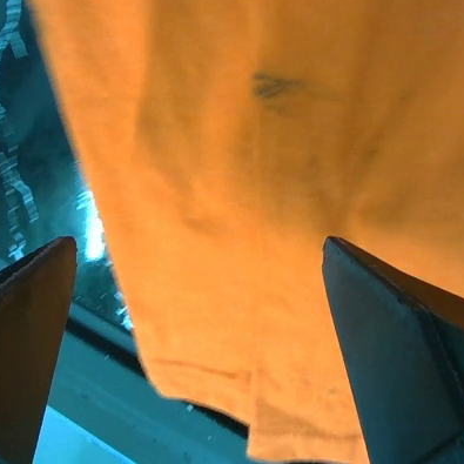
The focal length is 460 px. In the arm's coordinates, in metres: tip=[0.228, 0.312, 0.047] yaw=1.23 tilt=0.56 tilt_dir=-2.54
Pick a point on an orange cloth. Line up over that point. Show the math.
Orange cloth: pixel (283, 75)
Going straight down, the gripper lands at: (237, 198)
Error right in the image ≈ 0.015 m
Error up in the image ≈ 0.051 m
Image right, in the arm's axes = (cos(yaw), sin(yaw)) = (cos(1.23), sin(1.23)) = (0.334, 0.942)
Image up, in the arm's axes = (-sin(yaw), cos(yaw)) = (-0.942, 0.334)
Move = error right * image right + error up * image up = 0.015 * (0.334, 0.942) + 0.051 * (-0.942, 0.334) = (-0.043, 0.031) m
Target = tip + move = (0.228, 0.312) + (-0.043, 0.031) = (0.185, 0.343) m
Distance to move = sqrt((-0.043)^2 + 0.031^2) = 0.053 m
Lined up already (within 0.02 m)? 0.053 >= 0.02, so no
